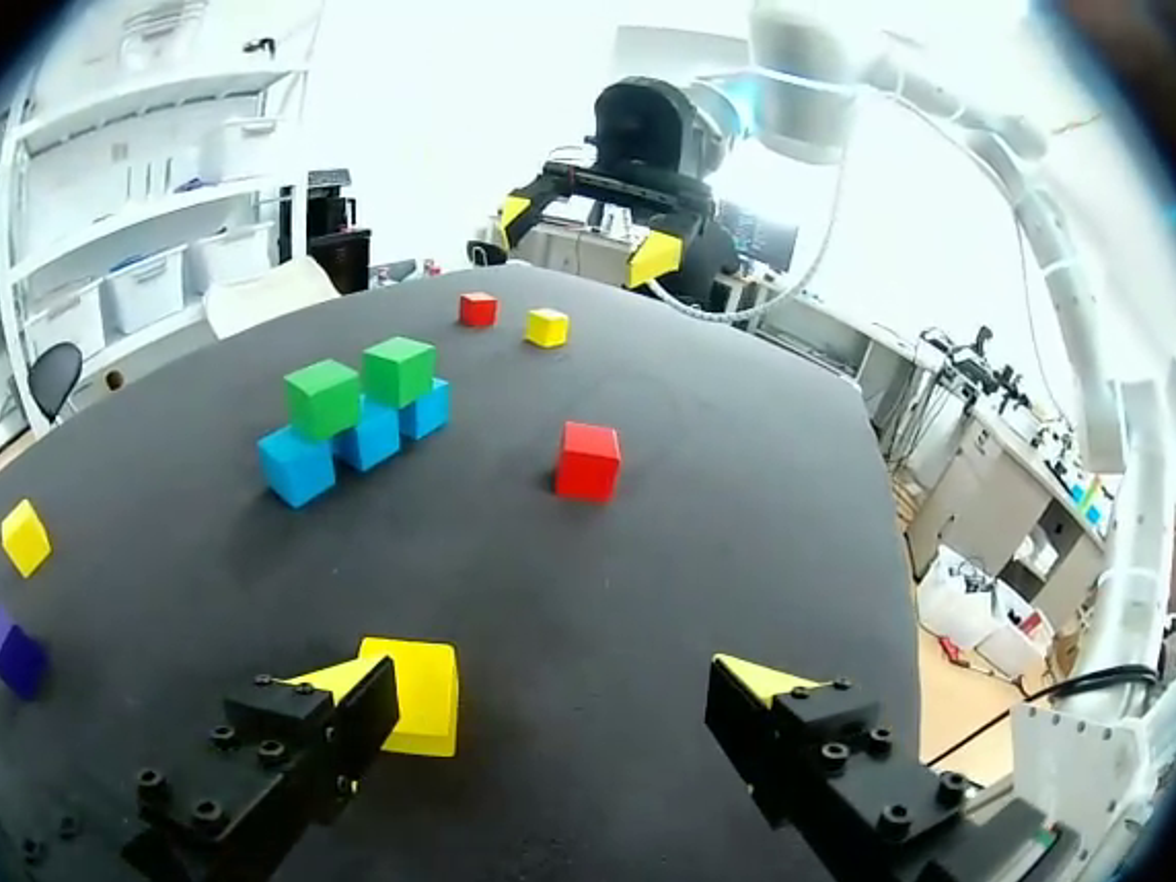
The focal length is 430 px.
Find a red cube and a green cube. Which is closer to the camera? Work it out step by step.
Red cube: pixel (593, 447), depth ≈ 22.6 cm
Green cube: pixel (321, 391), depth ≈ 17.9 cm
Compare the depths: 17.9 < 22.6
Closer to the camera: green cube
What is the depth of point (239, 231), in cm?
95.9
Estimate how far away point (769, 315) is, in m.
2.27
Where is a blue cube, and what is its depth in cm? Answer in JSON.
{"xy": [295, 463], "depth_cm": 18.5}
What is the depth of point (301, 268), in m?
1.22
